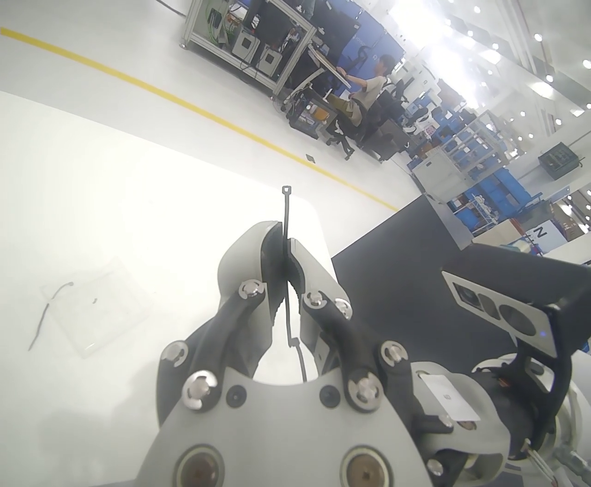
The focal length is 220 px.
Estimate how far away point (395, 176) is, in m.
4.358
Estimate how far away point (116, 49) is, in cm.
161.0
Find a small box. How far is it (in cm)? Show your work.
Location: (245, 46)
Endpoints: (239, 57), (251, 33)
Size in the image = sqrt((251 - 239)^2 + (57 - 33)^2) = 27 px
Physical size ≈ 27.9 cm
Distance from the camera = focal length * physical size / size in the image = 220 * 27.9 / 27 = 227.3 cm
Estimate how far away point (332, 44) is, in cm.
258.0
